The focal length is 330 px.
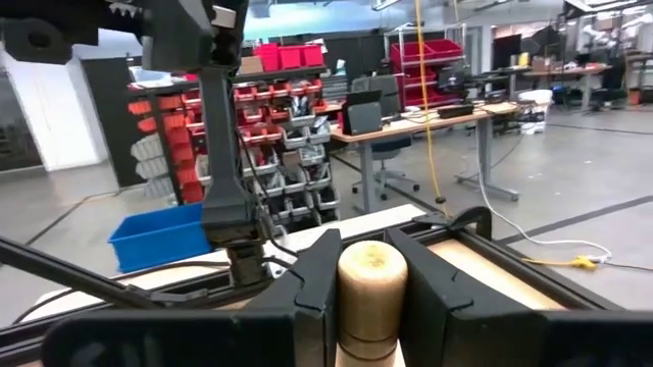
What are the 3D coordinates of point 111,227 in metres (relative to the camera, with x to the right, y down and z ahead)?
(-1.968, 0.387, 2.962)

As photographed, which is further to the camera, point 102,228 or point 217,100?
point 102,228

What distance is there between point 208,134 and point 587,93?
6.36 meters

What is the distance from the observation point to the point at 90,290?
42.8 cm

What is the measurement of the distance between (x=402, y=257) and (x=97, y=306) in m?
0.58

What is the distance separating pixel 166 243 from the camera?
2011 mm

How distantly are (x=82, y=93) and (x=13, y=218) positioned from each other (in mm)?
1780

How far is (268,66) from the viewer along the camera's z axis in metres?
1.98

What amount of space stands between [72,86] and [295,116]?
3.90 metres

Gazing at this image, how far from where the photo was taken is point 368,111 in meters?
2.15

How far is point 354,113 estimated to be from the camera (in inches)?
83.66

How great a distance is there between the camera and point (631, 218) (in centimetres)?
225.7

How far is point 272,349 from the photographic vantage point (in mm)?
35

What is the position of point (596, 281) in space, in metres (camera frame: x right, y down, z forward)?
(1.414, 0.510, 1.715)

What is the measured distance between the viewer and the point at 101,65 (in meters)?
3.66

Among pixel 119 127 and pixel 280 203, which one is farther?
pixel 119 127

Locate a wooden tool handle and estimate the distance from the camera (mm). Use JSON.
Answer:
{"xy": [371, 285], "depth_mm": 72}

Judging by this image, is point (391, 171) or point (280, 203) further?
point (391, 171)
